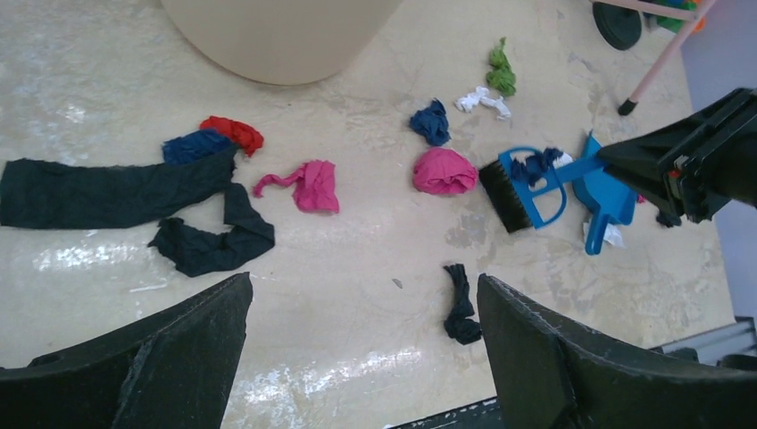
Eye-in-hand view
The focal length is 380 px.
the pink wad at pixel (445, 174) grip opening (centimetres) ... 5
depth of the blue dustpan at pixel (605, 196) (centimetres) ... 56
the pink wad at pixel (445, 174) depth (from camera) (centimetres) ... 41
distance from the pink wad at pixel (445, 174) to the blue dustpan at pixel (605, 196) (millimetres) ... 305
